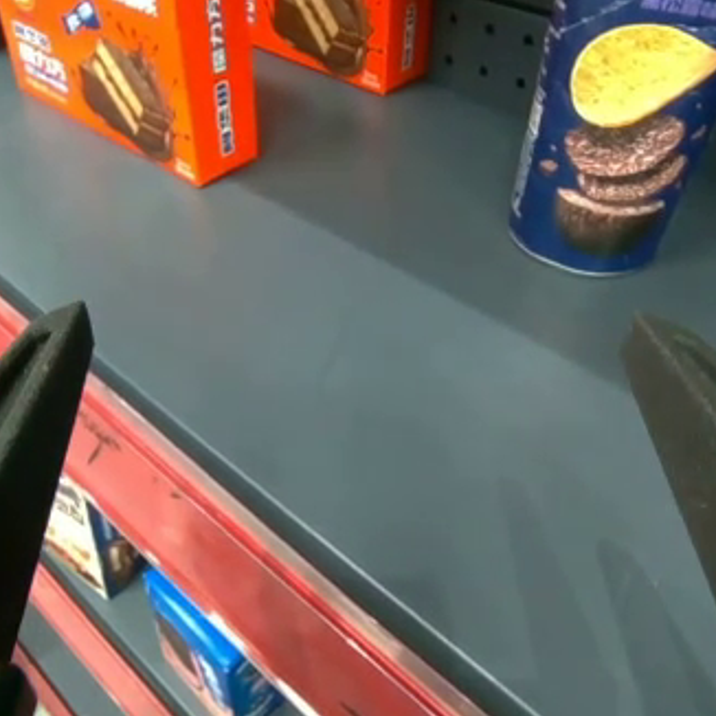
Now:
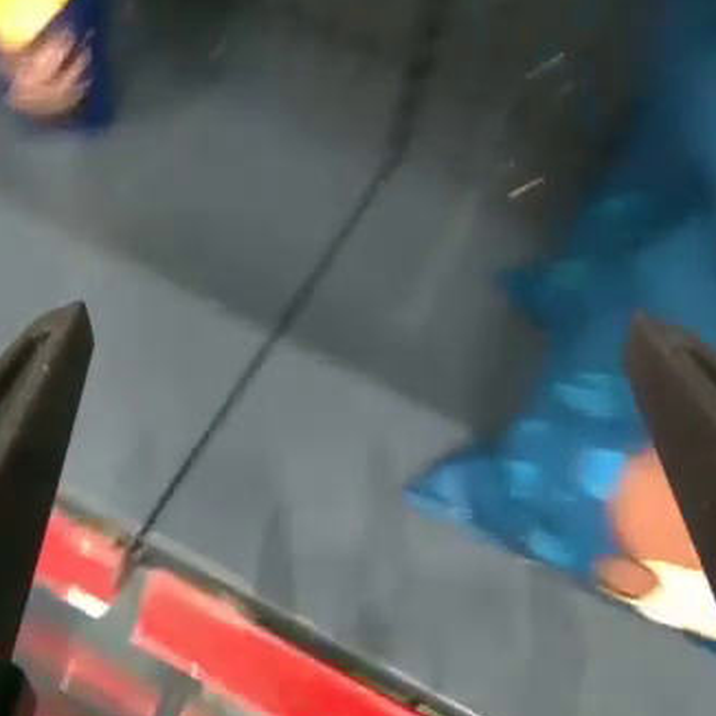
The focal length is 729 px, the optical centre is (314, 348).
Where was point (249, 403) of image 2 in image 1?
out of view
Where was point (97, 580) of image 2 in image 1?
out of view
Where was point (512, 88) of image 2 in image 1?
out of view
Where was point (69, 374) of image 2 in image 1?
on the gripper
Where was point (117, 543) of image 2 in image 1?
out of view
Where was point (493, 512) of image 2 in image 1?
out of view
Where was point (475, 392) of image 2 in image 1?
out of view
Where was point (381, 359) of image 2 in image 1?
out of view
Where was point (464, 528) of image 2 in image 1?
out of view
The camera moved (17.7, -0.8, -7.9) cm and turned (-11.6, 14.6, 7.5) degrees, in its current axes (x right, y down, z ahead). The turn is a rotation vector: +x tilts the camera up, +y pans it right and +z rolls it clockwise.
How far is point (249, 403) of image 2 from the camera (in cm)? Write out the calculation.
Match in image 1: out of view, so can't triangulate
Depth ≈ 35.5 cm
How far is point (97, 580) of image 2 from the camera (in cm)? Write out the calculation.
Match in image 1: out of view, so can't triangulate
Depth ≈ 31.1 cm
